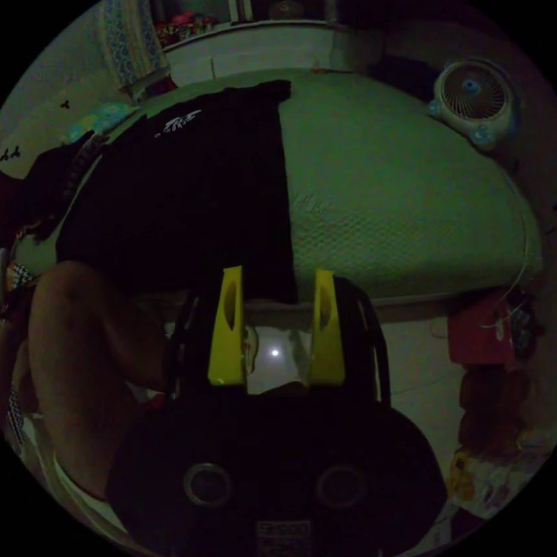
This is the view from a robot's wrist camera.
[INFO] the surface at x=179, y=132 vs the surface at x=291, y=201 depth delta: 0.148 m
[INFO] the surface at x=257, y=137 rearward offset from the surface at x=411, y=254: 0.075 m
[INFO] z offset the surface at x=422, y=356 from the surface at x=297, y=114: 0.432 m
[INFO] the surface at x=142, y=216 depth value: 0.349 m
[INFO] real distance the surface at x=422, y=356 to the surface at x=291, y=201: 1.115 m
[INFO] dist the surface at x=142, y=216 to the surface at x=179, y=132: 0.366 m
